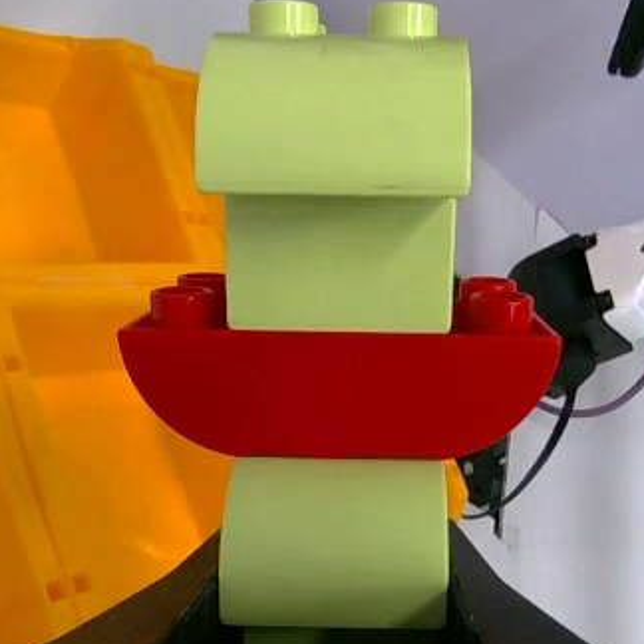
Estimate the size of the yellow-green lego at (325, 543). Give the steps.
True size ≈ 3.2 cm
Endpoints: (221, 541), (446, 546)
Size in the image = sqrt((446 - 221)^2 + (546 - 541)^2) = 225 px
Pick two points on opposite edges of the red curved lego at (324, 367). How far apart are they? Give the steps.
True size ≈ 6.0 cm
Endpoints: (125, 366), (553, 369)
Size in the image = sqrt((553 - 125)^2 + (369 - 366)^2) = 428 px
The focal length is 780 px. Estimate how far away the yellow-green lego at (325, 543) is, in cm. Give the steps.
Depth = focal length * true size / size in the image = 780 * 3.2 / 225 = 11.1 cm
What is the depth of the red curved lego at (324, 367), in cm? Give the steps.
Depth = focal length * true size / size in the image = 780 * 6.0 / 428 = 10.9 cm
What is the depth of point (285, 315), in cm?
10.7
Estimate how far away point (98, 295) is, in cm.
33.6
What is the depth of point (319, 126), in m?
0.092
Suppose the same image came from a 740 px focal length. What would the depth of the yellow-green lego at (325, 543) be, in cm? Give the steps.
Depth = focal length * true size / size in the image = 740 * 3.2 / 225 = 10.5 cm
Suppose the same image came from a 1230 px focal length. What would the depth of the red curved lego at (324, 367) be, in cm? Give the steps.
Depth = focal length * true size / size in the image = 1230 * 6.0 / 428 = 17.2 cm
